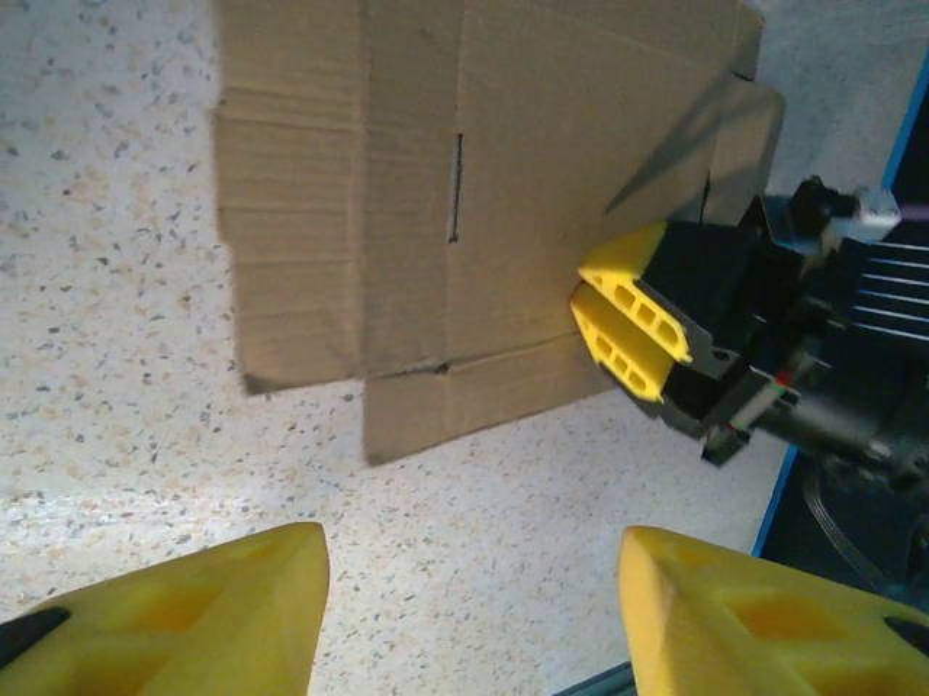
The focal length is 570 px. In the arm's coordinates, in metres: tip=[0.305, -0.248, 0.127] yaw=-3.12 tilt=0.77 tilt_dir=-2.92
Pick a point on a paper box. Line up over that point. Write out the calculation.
Paper box: pixel (408, 174)
Spot straight below the gripper: (215, 368)
Offset right in the picture ≈ 0.074 m
Offset up in the picture ≈ 0.055 m
Picture right, in the arm's axes = (cos(yaw), sin(yaw)) = (cos(-3.12), sin(-3.12)) = (-1.000, -0.022)
Picture up, in the arm's axes = (-sin(yaw), cos(yaw)) = (0.022, -1.000)
Move = offset right × picture right + offset up × picture up = 0.074 × (-1.000, -0.022) + 0.055 × (0.022, -1.000) = (-0.073, -0.057) m
New position = tip + move = (0.305, -0.248) + (-0.073, -0.057) = (0.232, -0.305) m
Distance to move = √((-0.073)² + (-0.057)²) = 0.093 m
Already lined up (within 0.02 m)? 0.093 ≥ 0.02, so no
